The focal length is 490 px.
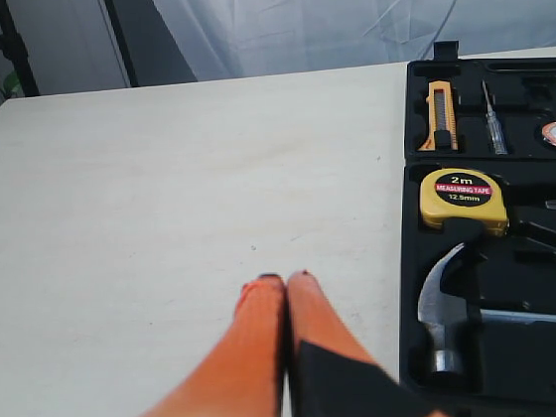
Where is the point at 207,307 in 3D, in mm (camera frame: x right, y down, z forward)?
(-51, 71, 360)

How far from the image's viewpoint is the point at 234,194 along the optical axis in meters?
0.470

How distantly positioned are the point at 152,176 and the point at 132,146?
78 mm

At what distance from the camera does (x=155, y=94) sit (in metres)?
0.675

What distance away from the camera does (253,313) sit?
0.322ft

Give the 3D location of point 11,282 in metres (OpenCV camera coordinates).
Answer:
(-0.212, 0.058, 0.397)

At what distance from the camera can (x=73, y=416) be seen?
298 millimetres

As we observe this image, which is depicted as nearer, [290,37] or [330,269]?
[330,269]

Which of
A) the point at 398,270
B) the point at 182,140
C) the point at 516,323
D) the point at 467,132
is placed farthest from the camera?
the point at 182,140

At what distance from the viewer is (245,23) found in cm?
78.1

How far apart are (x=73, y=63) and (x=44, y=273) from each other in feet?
2.882

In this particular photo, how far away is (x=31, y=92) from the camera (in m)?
0.847

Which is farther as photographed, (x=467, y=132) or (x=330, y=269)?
(x=467, y=132)

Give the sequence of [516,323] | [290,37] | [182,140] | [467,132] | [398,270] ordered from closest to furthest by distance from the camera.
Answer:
[516,323] → [398,270] → [467,132] → [182,140] → [290,37]

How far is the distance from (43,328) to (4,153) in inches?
11.99

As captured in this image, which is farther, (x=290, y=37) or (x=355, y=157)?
(x=290, y=37)

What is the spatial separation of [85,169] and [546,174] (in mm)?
448

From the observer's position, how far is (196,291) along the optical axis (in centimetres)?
37.3

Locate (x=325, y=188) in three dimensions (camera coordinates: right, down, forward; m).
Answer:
(0.045, -0.019, 0.465)

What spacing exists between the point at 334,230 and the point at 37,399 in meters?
0.242

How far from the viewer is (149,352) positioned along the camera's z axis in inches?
13.04

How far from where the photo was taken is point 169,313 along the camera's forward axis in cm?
35.8

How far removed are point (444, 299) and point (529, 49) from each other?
0.607 m
